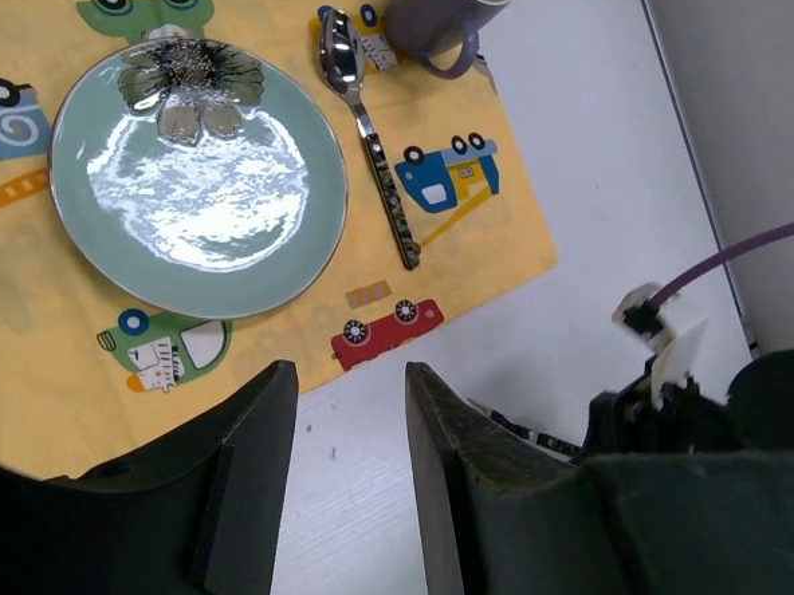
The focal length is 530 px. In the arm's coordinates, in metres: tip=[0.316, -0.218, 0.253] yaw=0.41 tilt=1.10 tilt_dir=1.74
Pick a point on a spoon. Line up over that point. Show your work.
Spoon: pixel (372, 146)
Where the gripper would land: (210, 387)
Gap right in the image ≈ 0.118 m
Gap up in the image ≈ 0.197 m
Image right, in the arm's axes = (cos(yaw), sin(yaw)) = (cos(0.41), sin(0.41)) = (0.917, 0.399)
Image up, in the arm's axes = (-sin(yaw), cos(yaw)) = (-0.399, 0.917)
Move = gap right * image right + gap up * image up = 0.118 * (0.917, 0.399) + 0.197 * (-0.399, 0.917) = (0.030, 0.228) m
Target = tip + move = (0.316, -0.218) + (0.030, 0.228) = (0.346, 0.010) m
Distance to move = sqrt(0.030^2 + 0.228^2) = 0.230 m
Lined up already (within 0.02 m)? 0.230 >= 0.02, so no
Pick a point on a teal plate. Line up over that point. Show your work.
Teal plate: pixel (197, 186)
Where the gripper would land: (210, 387)
Gap right in the image ≈ -0.017 m
Gap up in the image ≈ 0.139 m
Image right, in the arm's axes = (cos(yaw), sin(yaw)) = (cos(0.41), sin(0.41)) = (0.917, 0.399)
Image up, in the arm's axes = (-sin(yaw), cos(yaw)) = (-0.399, 0.917)
Move = gap right * image right + gap up * image up = -0.017 * (0.917, 0.399) + 0.139 * (-0.399, 0.917) = (-0.071, 0.121) m
Target = tip + move = (0.316, -0.218) + (-0.071, 0.121) = (0.245, -0.097) m
Distance to move = sqrt((-0.071)^2 + 0.121^2) = 0.140 m
Lined up already (within 0.02 m)? 0.140 >= 0.02, so no
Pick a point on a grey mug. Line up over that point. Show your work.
Grey mug: pixel (439, 19)
Where the gripper would land: (210, 387)
Gap right in the image ≈ 0.146 m
Gap up in the image ≈ 0.281 m
Image right, in the arm's axes = (cos(yaw), sin(yaw)) = (cos(0.41), sin(0.41)) = (0.917, 0.399)
Image up, in the arm's axes = (-sin(yaw), cos(yaw)) = (-0.399, 0.917)
Move = gap right * image right + gap up * image up = 0.146 * (0.917, 0.399) + 0.281 * (-0.399, 0.917) = (0.022, 0.316) m
Target = tip + move = (0.316, -0.218) + (0.022, 0.316) = (0.338, 0.098) m
Distance to move = sqrt(0.022^2 + 0.316^2) = 0.317 m
Lined up already (within 0.02 m)? 0.317 >= 0.02, so no
